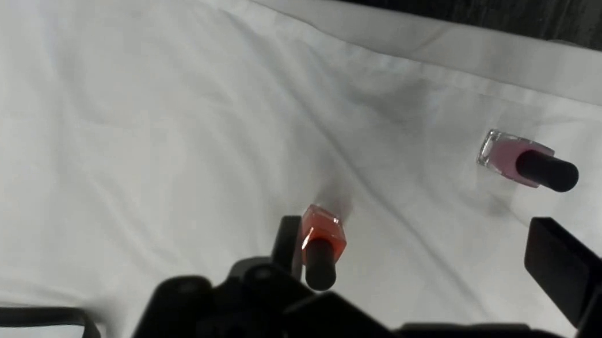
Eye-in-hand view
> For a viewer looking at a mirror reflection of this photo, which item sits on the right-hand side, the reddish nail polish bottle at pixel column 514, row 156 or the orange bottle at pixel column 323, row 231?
the orange bottle
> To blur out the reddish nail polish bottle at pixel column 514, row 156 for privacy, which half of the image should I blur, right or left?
right
